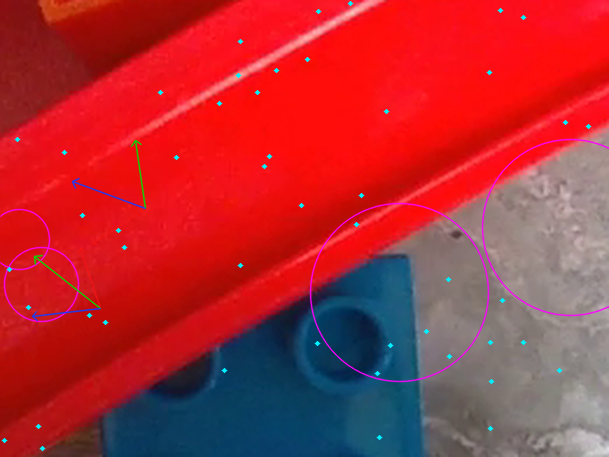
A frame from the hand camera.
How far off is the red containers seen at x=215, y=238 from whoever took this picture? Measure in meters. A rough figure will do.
0.06 metres

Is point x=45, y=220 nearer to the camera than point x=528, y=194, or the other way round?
point x=45, y=220

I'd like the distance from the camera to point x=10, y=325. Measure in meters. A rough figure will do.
0.06 metres

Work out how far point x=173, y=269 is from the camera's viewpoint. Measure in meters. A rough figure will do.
0.07 metres

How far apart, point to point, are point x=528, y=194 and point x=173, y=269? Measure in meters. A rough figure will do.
0.06 metres

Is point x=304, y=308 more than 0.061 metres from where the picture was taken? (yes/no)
yes

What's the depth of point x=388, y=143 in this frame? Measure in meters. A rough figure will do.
0.07 metres

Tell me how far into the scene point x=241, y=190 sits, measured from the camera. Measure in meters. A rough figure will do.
0.06 metres

